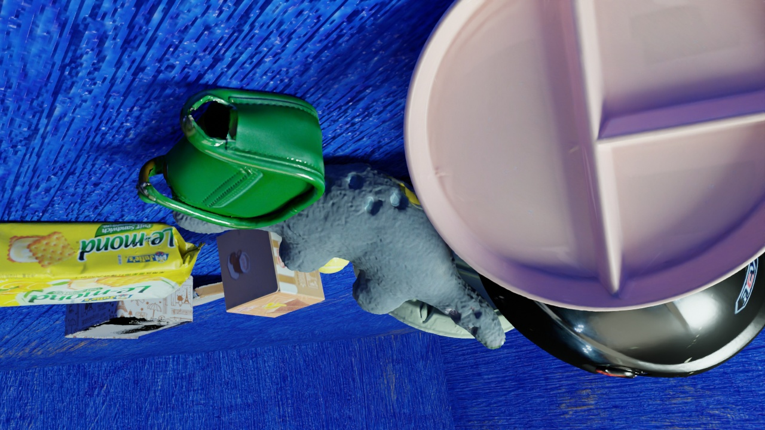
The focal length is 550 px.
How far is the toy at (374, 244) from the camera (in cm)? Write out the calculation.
Opposite edges: (285, 220), (505, 342)
Physical size: about 24.9 cm
Size in pixels = sqrt((505 - 285)^2 + (342 - 220)^2) = 252 px
Depth = focal length * physical size / size in pixels = 550 * 24.9 / 252 = 54.3 cm
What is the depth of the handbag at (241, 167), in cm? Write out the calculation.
Opposite edges: (139, 172), (324, 172)
Physical size: about 14.4 cm
Size in pixels = 324 - 139 = 185 px
Depth = focal length * physical size / size in pixels = 550 * 14.4 / 185 = 42.8 cm
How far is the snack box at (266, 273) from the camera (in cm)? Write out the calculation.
Opposite edges: (221, 273), (320, 273)
Physical size: about 11.8 cm
Size in pixels = 320 - 221 = 99 px
Depth = focal length * physical size / size in pixels = 550 * 11.8 / 99 = 65.6 cm
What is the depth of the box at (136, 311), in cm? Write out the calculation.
Opposite edges: (65, 330), (223, 293)
Physical size: about 27.5 cm
Size in pixels = sqrt((223 - 65)^2 + (330 - 293)^2) = 162 px
Depth = focal length * physical size / size in pixels = 550 * 27.5 / 162 = 93.4 cm
